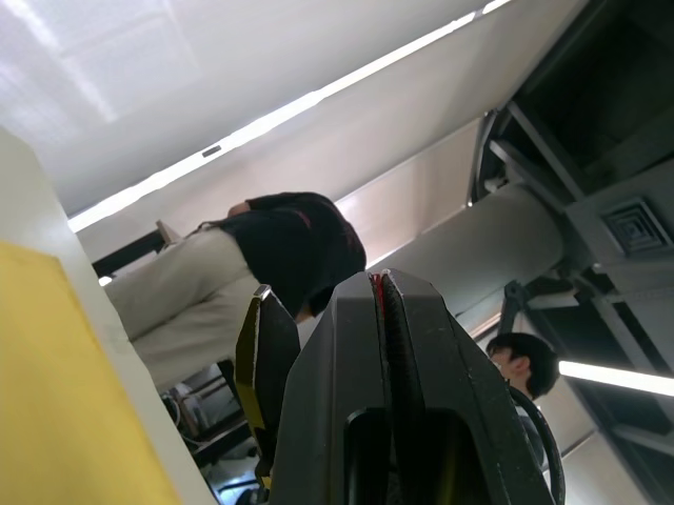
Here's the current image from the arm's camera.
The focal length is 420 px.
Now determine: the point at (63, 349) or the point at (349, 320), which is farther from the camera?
The point at (63, 349)
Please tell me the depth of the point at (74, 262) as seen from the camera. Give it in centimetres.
Roughly 65.4cm
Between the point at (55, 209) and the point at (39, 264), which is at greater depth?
The point at (55, 209)
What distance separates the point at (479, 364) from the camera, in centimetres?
Roughly 6.7cm
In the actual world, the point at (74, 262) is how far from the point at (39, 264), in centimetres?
Roughly 13.1cm
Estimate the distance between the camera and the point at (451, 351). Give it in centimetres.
Roughly 6.7cm
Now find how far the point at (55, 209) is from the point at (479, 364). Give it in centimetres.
Roughly 82.7cm
